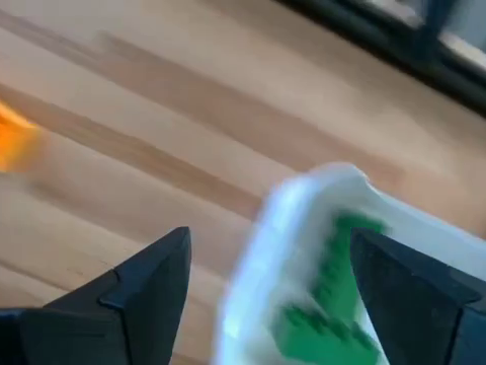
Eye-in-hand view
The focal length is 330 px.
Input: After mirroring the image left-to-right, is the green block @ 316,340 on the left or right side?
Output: left
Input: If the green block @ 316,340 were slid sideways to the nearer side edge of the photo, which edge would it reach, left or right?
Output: right
